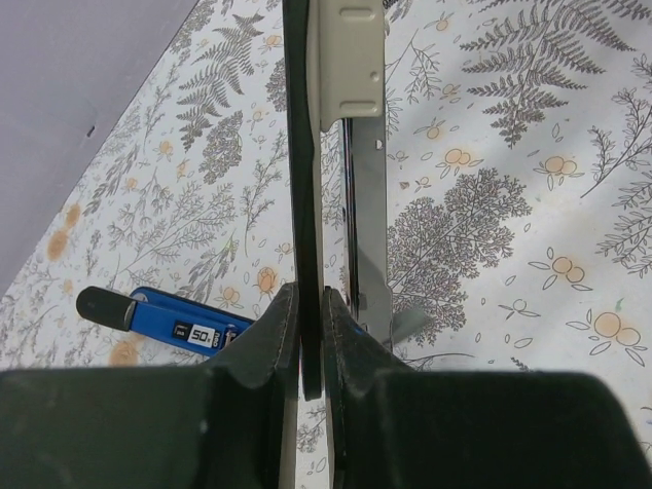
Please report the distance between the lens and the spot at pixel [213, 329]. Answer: 28.3 cm
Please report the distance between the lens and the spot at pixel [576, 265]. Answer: 22.1 cm
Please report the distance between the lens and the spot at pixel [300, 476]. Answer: 26.4 cm
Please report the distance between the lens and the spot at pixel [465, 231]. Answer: 25.4 cm
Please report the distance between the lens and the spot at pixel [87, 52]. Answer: 45.3 cm
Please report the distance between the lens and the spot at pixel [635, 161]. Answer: 22.1 cm
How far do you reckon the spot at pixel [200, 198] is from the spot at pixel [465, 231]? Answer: 24.2 cm
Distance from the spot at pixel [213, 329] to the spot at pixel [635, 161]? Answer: 27.6 cm
